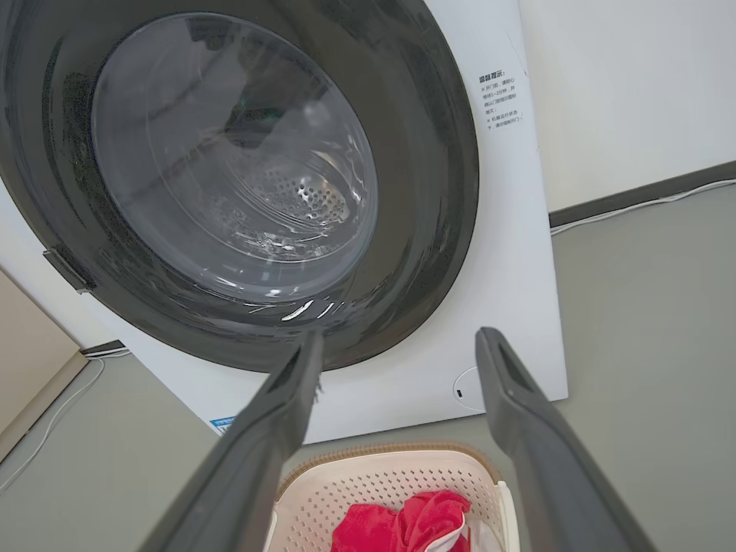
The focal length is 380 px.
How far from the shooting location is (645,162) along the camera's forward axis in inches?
36.45

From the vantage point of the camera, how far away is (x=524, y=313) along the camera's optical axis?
0.515m

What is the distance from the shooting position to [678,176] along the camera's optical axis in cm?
93.4

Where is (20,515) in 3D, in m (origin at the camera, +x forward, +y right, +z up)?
(0.915, -0.888, -0.608)

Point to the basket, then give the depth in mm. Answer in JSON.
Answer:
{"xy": [379, 480], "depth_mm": 516}

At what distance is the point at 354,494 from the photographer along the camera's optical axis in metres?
0.534

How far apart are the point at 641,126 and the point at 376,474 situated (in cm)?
99.8

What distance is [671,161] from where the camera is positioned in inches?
36.06

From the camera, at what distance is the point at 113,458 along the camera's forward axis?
3.165 feet

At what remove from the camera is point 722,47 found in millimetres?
774

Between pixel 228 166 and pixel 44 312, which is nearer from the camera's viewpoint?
pixel 228 166

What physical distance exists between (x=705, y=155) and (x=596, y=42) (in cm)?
42.9

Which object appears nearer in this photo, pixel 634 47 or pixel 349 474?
pixel 349 474

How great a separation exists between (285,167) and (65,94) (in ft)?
0.722

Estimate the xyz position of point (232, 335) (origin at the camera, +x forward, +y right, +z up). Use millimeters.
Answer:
(524, -185, -82)

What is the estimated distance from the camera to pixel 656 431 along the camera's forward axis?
48.2 centimetres

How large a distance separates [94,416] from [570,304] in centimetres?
140.7

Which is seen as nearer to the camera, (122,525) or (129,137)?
(129,137)
